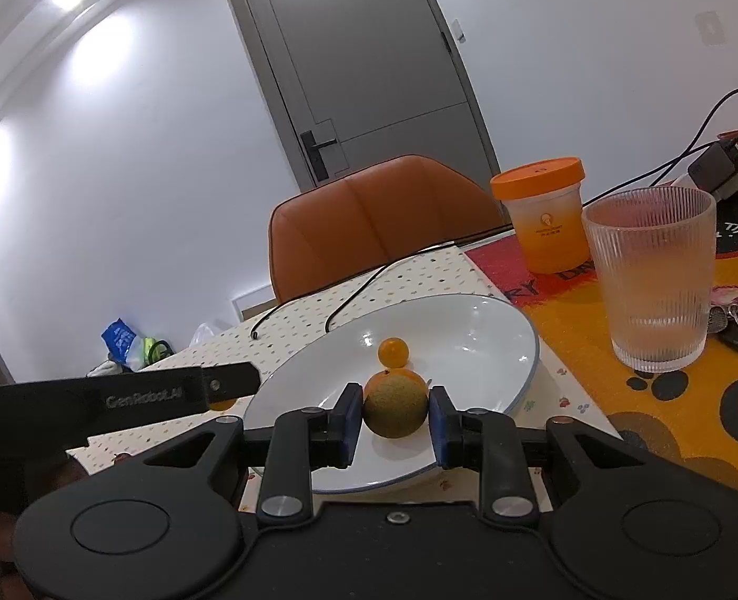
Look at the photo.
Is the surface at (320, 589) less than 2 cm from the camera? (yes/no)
no
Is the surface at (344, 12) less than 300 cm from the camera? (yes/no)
yes
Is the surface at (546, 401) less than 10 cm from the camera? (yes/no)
no
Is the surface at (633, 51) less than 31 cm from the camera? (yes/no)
no
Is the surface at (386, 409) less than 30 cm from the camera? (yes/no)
yes
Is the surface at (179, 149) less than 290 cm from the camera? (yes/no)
yes
